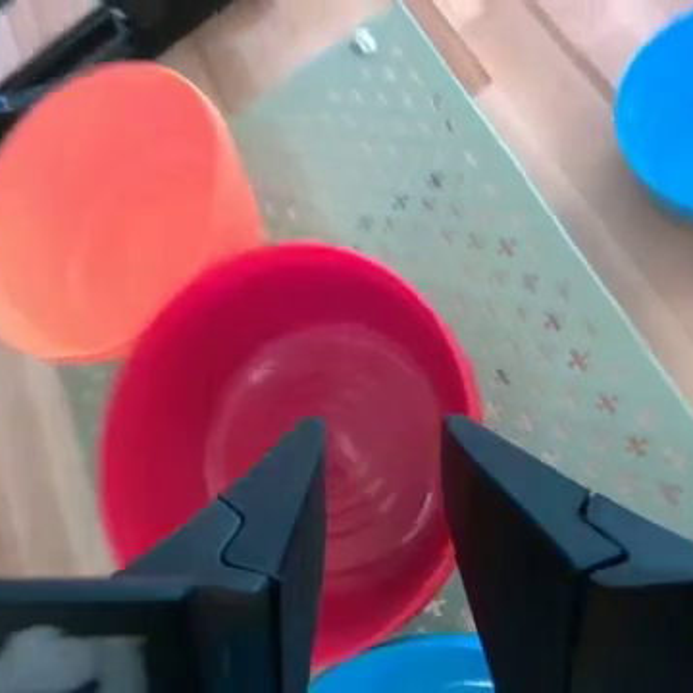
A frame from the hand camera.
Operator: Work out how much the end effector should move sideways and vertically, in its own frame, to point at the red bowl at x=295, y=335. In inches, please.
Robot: left by 1.0, then down by 0.9
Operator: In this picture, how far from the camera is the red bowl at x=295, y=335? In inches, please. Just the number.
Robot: 9.1
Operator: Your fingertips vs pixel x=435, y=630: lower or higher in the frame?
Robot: higher
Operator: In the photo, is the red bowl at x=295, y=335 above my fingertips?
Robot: yes
